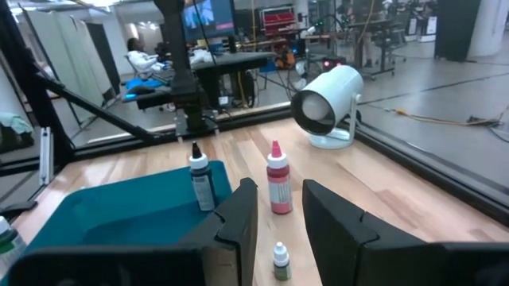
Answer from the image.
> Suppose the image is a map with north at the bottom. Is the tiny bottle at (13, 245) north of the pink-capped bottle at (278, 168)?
Yes
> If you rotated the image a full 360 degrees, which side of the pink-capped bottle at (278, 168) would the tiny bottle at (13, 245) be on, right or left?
Left
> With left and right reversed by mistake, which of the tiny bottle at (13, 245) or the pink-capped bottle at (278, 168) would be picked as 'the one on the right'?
The tiny bottle
